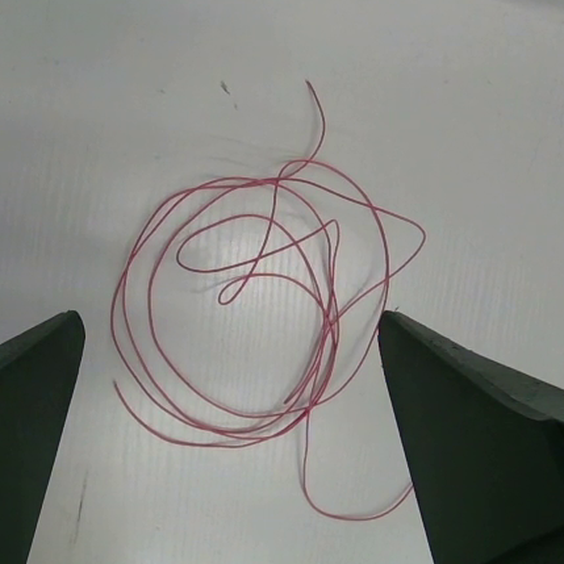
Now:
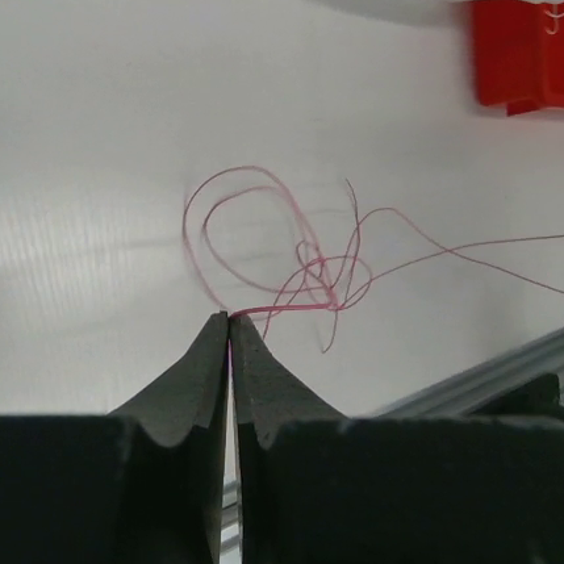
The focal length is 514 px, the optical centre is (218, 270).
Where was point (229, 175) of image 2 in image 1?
[522, 231]
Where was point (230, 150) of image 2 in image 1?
[531, 203]
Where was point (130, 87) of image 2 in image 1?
[443, 107]
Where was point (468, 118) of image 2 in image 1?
out of view
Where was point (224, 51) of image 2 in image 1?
[554, 88]
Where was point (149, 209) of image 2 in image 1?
[425, 247]
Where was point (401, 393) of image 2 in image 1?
out of view
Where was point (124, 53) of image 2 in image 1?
[446, 69]
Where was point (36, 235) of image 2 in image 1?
[304, 244]
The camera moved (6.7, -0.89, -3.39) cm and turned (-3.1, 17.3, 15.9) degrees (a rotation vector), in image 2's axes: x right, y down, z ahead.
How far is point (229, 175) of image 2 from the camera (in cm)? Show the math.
Match in image 1: (522, 231)
Lens distortion: too large to triangulate
Depth: about 39.0 cm
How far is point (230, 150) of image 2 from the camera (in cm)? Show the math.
Match in image 1: (531, 203)
Lens distortion: too large to triangulate
Depth: about 39.0 cm
